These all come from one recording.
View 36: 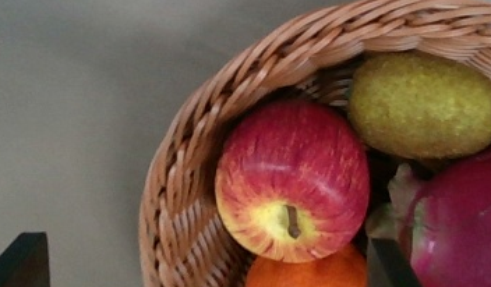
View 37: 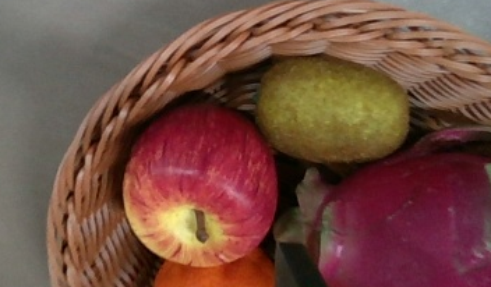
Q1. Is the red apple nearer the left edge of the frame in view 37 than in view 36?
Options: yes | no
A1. yes

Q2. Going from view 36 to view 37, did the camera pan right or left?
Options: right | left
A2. right

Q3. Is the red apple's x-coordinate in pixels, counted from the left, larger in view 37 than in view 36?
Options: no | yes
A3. no

